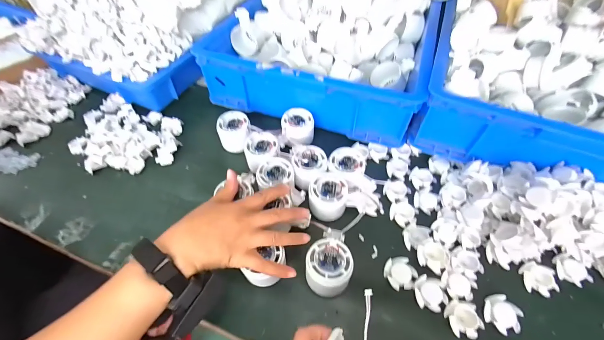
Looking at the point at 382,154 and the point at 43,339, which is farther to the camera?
the point at 382,154

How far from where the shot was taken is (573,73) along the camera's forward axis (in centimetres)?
46.5

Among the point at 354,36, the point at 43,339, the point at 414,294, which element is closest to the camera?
the point at 43,339

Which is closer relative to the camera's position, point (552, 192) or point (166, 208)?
point (552, 192)

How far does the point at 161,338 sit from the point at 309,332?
0.711 m

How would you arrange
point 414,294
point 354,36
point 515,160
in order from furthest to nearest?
point 354,36
point 515,160
point 414,294

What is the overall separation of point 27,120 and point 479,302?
2.780ft

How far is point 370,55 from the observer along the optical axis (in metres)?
0.605

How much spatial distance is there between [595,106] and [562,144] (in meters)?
0.141

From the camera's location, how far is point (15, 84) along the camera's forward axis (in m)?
0.617

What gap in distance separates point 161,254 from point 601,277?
555 mm

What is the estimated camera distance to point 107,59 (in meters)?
0.534

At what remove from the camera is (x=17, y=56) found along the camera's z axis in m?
0.670

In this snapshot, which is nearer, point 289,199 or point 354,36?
point 289,199

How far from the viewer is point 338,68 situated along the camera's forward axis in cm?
51.1

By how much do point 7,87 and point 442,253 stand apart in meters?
0.904

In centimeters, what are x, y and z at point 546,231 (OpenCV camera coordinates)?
(32.6, 8.2, 37.8)

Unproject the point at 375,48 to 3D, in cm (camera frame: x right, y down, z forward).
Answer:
(15.7, -25.8, 60.1)

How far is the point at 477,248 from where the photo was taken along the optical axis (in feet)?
1.321

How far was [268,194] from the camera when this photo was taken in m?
0.391

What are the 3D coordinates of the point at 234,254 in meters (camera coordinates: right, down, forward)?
(-0.080, 0.100, 0.336)

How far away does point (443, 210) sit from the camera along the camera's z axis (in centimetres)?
44.2

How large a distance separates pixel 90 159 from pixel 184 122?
0.566ft
